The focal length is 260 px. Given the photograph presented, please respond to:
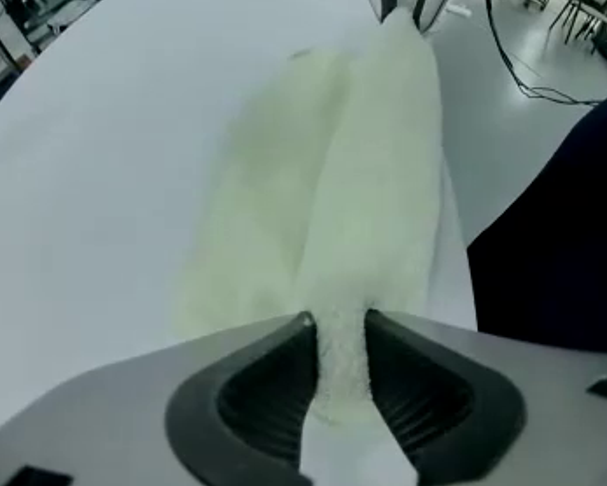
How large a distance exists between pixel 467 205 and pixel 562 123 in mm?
1138

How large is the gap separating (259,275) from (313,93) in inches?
6.38

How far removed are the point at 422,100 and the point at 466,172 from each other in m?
1.179

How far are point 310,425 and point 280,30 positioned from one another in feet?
1.314

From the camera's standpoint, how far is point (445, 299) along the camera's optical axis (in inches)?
6.52

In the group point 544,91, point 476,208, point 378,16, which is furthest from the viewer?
point 544,91

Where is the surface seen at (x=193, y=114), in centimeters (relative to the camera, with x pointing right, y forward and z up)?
(-10.8, 22.4, 11.8)

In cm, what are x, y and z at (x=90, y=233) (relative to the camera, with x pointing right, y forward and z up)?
(-17.6, 19.1, 0.1)

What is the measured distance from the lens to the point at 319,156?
0.184 meters

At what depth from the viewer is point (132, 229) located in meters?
0.191

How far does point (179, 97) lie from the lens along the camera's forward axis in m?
0.234

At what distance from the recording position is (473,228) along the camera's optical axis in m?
0.991

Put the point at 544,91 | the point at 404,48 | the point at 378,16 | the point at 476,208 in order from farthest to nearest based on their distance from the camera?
1. the point at 544,91
2. the point at 476,208
3. the point at 378,16
4. the point at 404,48

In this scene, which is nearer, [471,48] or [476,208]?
[476,208]

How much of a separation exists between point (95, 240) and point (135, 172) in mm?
66

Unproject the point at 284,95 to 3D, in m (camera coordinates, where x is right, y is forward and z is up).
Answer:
(-0.020, 0.217, 0.135)

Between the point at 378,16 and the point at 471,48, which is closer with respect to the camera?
the point at 378,16

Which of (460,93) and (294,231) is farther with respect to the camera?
(460,93)

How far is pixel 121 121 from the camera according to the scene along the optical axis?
0.754ft

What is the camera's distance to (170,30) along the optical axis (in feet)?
0.946

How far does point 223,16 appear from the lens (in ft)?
0.961

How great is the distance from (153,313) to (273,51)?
289 mm

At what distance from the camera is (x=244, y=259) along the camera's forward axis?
177mm
